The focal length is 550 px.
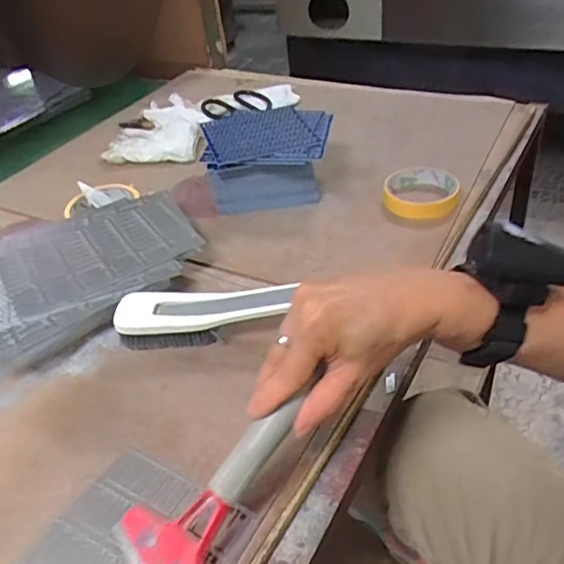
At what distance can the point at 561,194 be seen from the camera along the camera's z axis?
1784 mm

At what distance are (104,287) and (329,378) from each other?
282mm

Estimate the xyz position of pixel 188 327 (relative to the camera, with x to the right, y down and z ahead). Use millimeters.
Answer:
(-83, 41, 485)

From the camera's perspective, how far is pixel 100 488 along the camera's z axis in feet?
1.29

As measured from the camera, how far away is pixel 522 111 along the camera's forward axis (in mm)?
825

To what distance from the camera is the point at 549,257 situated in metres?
0.34

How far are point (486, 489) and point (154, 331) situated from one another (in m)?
0.31

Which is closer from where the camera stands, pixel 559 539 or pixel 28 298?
pixel 559 539

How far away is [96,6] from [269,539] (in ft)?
4.50

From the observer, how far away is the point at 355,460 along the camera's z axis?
414 millimetres

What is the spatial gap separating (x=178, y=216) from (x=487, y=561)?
0.45m

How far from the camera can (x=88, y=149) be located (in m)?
0.84

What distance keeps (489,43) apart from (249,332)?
1368mm

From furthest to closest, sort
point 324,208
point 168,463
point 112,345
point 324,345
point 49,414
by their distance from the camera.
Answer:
point 324,208 > point 112,345 > point 49,414 > point 168,463 > point 324,345

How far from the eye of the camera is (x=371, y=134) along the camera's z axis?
797 mm

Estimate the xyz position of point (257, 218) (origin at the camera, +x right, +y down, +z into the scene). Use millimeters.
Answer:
(-30, -76, 655)

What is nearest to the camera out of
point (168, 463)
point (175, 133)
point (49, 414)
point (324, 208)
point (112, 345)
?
point (168, 463)

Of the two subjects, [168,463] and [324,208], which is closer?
[168,463]

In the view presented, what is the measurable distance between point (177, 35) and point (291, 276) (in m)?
0.85

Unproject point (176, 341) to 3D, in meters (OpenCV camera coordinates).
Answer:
(-0.096, 0.054, 0.496)

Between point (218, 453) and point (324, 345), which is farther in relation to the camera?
point (218, 453)

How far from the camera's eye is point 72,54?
1.55 m

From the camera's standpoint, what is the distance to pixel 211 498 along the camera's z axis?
1.133 ft
